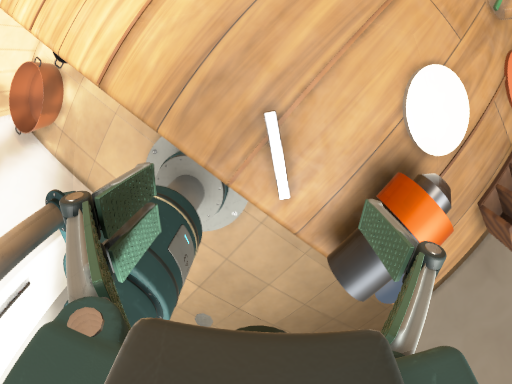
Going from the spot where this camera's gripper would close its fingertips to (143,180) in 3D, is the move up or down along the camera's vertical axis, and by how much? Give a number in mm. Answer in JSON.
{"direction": "up", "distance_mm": 20}

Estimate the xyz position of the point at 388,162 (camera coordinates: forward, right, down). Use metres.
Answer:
(0.307, 0.197, -0.044)

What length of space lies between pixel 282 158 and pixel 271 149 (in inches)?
0.73

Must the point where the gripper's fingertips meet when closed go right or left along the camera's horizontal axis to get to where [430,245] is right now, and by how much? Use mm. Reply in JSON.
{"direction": "right", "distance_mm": 97}

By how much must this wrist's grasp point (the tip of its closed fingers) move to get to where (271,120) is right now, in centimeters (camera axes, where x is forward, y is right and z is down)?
(10.3, 1.6, -10.0)

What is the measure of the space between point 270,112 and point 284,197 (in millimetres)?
115

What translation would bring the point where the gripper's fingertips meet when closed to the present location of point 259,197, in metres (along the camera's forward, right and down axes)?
(0.159, 0.002, -0.004)

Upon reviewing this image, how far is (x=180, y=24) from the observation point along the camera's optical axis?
0.244 metres

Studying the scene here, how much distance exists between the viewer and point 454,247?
365 millimetres

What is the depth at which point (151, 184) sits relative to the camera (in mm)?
164

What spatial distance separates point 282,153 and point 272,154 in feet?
0.042

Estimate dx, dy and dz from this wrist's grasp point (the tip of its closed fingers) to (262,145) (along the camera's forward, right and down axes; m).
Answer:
(0.127, 0.006, -0.073)

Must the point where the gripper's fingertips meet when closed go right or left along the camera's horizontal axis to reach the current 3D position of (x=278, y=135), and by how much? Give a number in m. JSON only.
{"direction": "right", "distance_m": 0.025}

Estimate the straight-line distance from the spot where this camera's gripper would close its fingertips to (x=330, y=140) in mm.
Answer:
178

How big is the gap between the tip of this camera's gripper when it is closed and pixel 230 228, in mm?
1110

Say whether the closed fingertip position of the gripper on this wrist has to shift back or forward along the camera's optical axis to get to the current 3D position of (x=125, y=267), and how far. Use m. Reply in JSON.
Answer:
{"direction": "back", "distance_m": 0.047}

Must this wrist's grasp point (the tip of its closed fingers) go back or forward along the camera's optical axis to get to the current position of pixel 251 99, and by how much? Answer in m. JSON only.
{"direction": "forward", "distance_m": 0.108}

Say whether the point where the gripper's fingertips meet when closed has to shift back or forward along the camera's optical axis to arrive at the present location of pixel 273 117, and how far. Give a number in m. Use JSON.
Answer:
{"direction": "forward", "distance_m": 0.101}

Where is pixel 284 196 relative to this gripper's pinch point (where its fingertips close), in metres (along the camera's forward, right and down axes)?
(0.140, 0.036, -0.005)

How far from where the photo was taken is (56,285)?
1012mm
